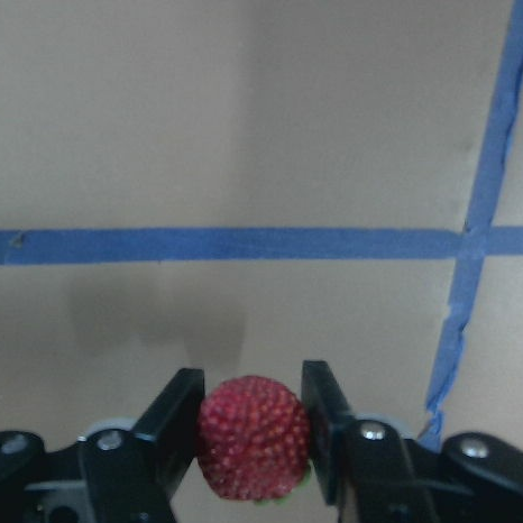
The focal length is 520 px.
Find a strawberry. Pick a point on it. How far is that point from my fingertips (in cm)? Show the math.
Where the fingertips would meet: at (248, 394), depth ≈ 15.9 cm
Strawberry: at (253, 423), depth ≈ 12.4 cm
Ahead = object depth − fingertip depth = 12.4 − 15.9 = -3.5 cm
Right of the fingertips ≈ -0.2 cm
Down from the fingertips ≈ -0.2 cm
Distance = √(ahead² + right² + down²) = √((-3.5)² + (-0.2)² + (-0.2)²) = 3.5 cm
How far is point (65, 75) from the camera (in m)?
0.129
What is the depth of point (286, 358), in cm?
16.8
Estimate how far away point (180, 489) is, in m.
0.087
